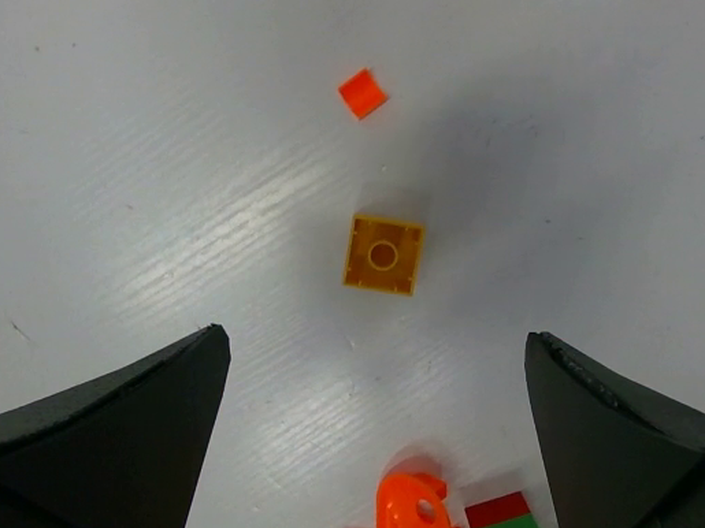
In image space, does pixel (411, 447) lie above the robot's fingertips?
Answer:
No.
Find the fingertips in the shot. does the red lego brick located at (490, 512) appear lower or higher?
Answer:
In the shot, the red lego brick located at (490, 512) appears lower than the fingertips.
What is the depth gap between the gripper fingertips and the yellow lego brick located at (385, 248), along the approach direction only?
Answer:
Depth-wise, along the approach, the yellow lego brick located at (385, 248) lies in front of the fingers by 0.079 meters.
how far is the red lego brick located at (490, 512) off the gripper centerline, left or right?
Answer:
The side-to-side move that centers the gripper on the red lego brick located at (490, 512) is 0.054 meters to the right.
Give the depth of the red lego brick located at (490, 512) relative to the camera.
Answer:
The red lego brick located at (490, 512) sits 0.274 meters from the camera.
